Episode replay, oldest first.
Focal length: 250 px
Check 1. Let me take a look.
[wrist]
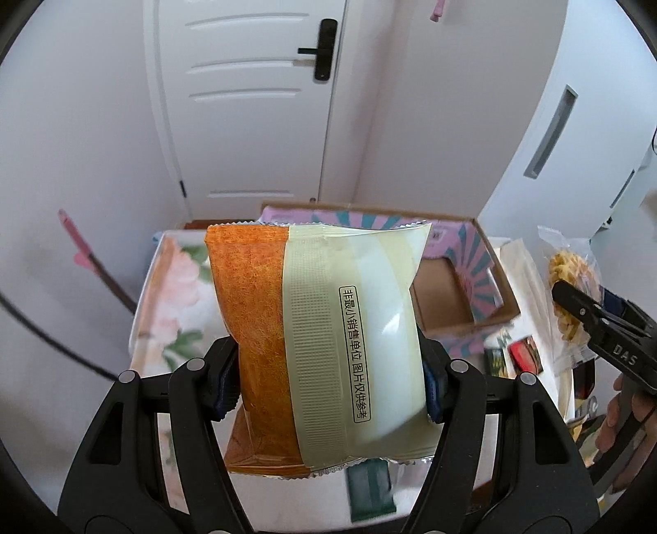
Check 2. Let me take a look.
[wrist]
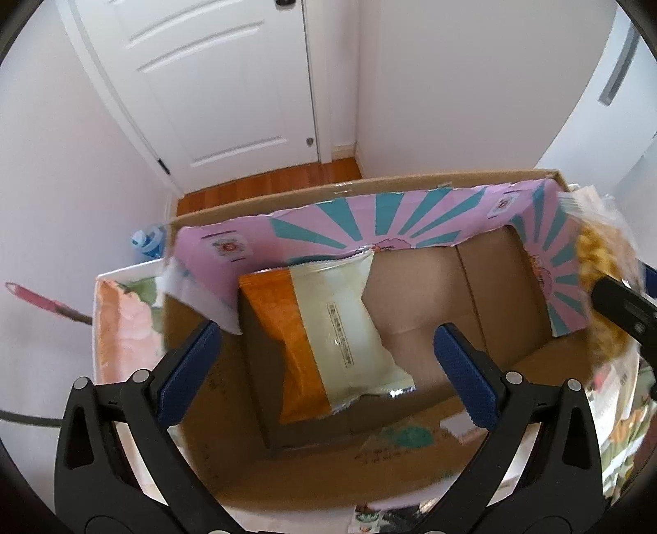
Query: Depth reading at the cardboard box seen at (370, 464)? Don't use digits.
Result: four inches
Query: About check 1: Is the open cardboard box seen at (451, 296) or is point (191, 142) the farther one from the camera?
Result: point (191, 142)
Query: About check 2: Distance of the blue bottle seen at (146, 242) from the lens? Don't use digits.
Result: twenty-three inches
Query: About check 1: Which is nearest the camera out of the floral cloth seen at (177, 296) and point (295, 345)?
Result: point (295, 345)
